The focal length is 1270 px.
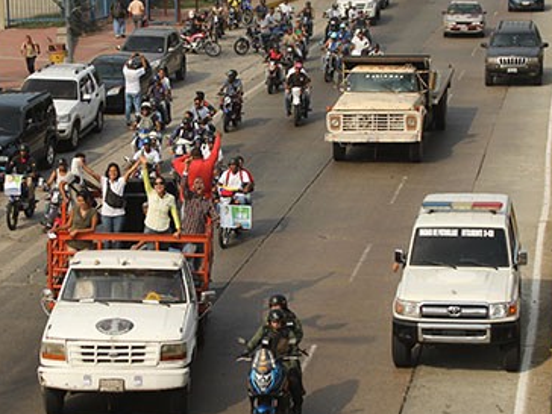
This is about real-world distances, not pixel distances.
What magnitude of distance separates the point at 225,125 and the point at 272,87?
5778 millimetres

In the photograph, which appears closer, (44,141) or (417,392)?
(417,392)

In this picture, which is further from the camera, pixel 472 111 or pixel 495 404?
pixel 472 111

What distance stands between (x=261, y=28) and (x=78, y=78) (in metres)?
14.6

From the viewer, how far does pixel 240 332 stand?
17.8 meters

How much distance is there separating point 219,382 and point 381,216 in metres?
8.65

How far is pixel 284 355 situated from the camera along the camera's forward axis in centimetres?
1394

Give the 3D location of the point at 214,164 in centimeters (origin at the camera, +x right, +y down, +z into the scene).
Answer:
(-108, -75, 2241)

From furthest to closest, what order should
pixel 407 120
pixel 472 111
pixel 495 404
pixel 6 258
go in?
pixel 472 111
pixel 407 120
pixel 6 258
pixel 495 404

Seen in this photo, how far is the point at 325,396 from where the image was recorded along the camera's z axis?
1537cm

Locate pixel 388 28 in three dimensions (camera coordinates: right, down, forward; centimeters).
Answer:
(456, -722, 5128)

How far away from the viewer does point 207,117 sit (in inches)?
1068

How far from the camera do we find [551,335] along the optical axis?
57.0ft

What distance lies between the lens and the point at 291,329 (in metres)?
14.1

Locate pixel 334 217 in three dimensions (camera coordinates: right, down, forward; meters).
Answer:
(1.09, 0.20, 23.76)

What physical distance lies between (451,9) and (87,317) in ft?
119

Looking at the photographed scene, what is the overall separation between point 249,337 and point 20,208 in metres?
8.03

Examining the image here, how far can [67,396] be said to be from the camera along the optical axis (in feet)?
50.2

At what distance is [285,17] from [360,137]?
19.2m

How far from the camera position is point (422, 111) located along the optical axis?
27.9 meters

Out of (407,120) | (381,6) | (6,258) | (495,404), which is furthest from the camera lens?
(381,6)

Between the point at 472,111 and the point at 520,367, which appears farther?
the point at 472,111

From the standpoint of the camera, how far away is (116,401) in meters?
14.9
